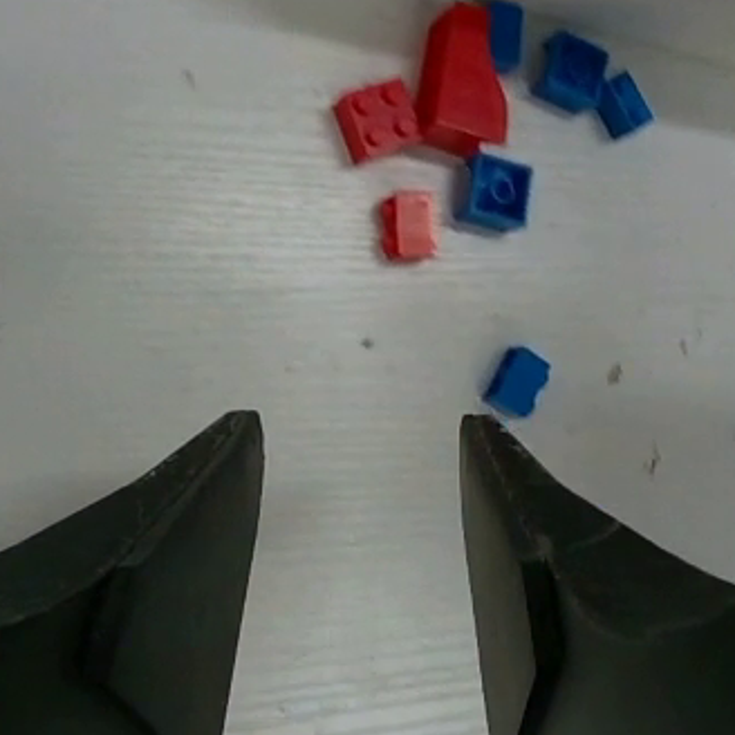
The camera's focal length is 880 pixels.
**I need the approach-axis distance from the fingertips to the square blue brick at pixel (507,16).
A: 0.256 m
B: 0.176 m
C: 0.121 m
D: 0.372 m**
C

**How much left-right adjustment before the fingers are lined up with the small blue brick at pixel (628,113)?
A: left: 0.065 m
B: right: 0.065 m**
B

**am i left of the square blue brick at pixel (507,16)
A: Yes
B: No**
A

